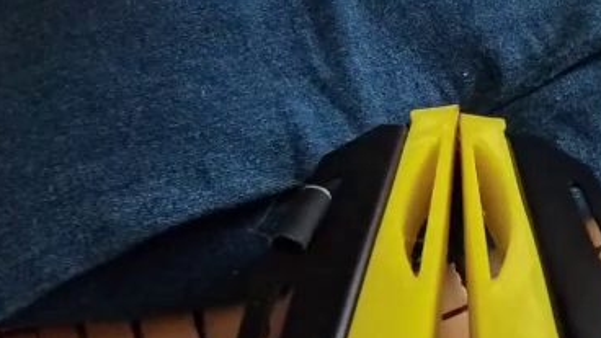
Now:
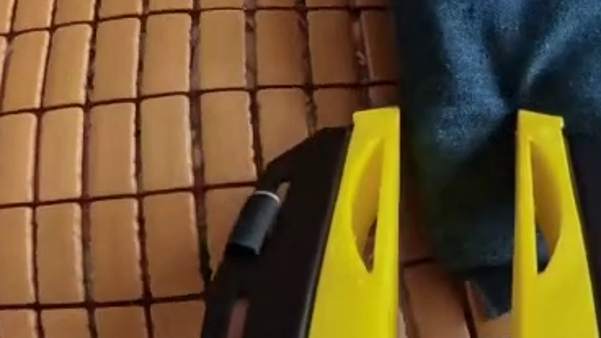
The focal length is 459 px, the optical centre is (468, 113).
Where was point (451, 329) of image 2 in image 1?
out of view
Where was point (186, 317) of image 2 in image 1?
out of view
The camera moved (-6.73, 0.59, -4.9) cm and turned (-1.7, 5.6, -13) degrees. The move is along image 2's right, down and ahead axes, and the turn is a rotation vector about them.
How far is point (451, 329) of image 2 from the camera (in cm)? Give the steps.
Same point in image 1: out of view, so can't triangulate
Estimated depth ≈ 17.9 cm
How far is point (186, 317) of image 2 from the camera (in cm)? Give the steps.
Same point in image 1: out of view, so can't triangulate
Estimated depth ≈ 14.5 cm
